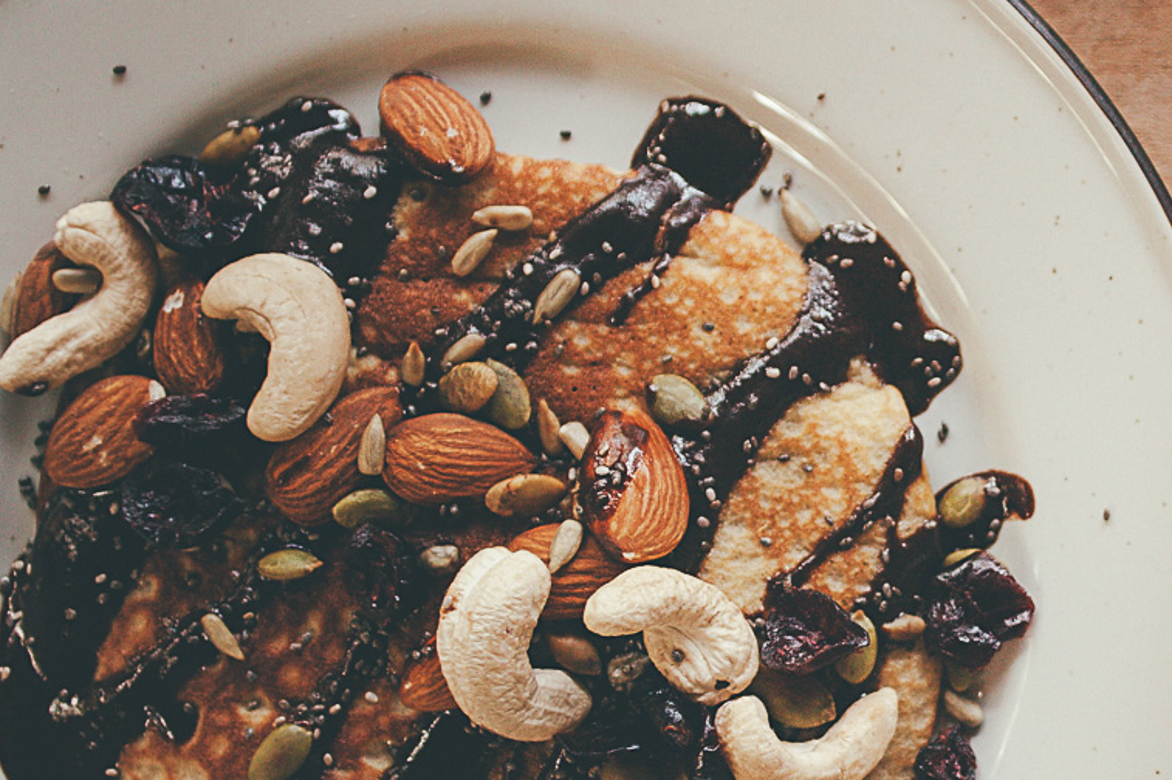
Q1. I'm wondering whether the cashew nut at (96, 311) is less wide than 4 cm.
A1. yes

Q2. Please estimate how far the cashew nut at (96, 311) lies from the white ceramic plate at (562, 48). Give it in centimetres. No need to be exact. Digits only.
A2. 8

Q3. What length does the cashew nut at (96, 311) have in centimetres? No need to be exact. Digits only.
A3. 3

